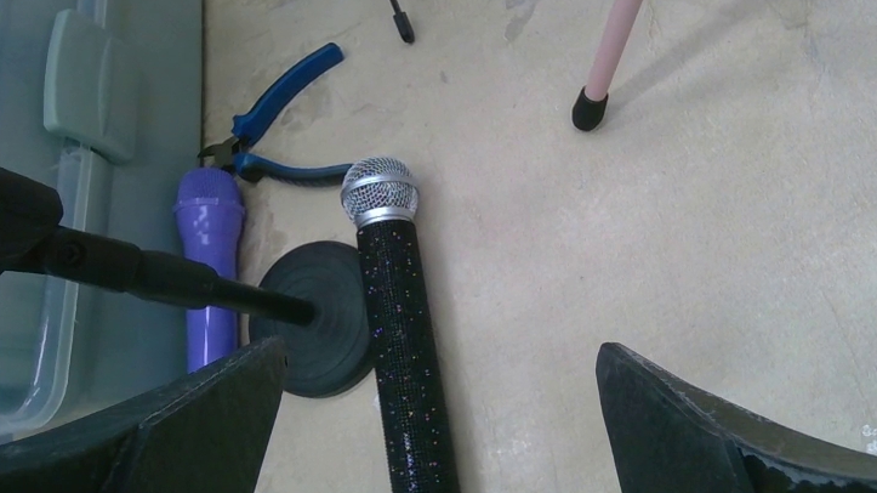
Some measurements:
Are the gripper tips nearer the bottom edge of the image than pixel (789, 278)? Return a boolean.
true
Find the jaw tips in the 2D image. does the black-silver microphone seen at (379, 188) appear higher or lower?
higher
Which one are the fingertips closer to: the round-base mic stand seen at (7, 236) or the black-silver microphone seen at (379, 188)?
round-base mic stand
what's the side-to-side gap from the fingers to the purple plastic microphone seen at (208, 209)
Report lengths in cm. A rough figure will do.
18 left
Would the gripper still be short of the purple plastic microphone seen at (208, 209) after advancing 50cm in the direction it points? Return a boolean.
false
